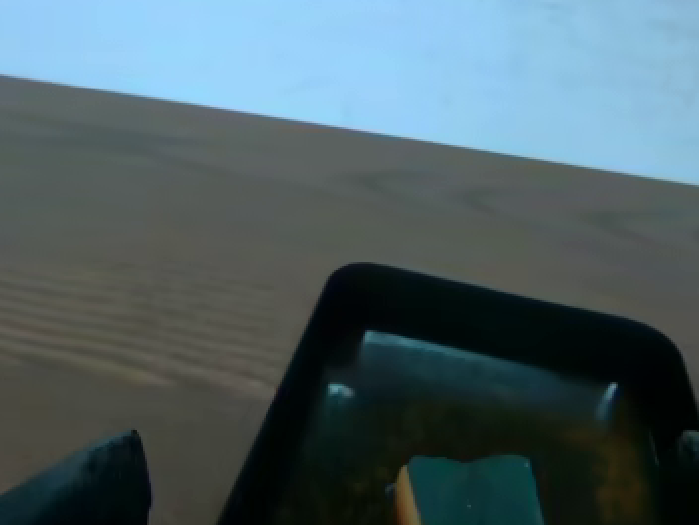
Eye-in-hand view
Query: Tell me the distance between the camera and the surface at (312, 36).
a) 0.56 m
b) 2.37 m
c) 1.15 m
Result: a
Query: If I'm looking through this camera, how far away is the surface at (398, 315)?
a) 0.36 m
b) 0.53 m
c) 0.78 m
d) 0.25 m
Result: a
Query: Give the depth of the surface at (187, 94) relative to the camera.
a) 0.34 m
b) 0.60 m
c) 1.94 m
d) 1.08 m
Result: b
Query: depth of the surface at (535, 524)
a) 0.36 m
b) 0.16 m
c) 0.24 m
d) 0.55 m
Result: c
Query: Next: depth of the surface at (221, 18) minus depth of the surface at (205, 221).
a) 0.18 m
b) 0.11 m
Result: b
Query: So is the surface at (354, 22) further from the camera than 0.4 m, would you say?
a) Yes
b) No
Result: a
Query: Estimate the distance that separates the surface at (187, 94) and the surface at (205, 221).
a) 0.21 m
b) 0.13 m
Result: a
